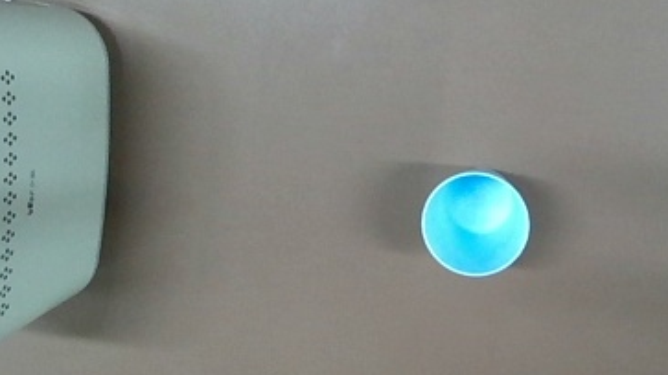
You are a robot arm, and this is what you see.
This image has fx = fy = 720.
To get the sky-blue cup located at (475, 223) out of the picture by the shortest sideways route, do I slide it left or right?
Answer:
right
Swinging the camera to the right, is the sky-blue cup lost from view later or earlier than the middle of the current shot?
Answer:
later
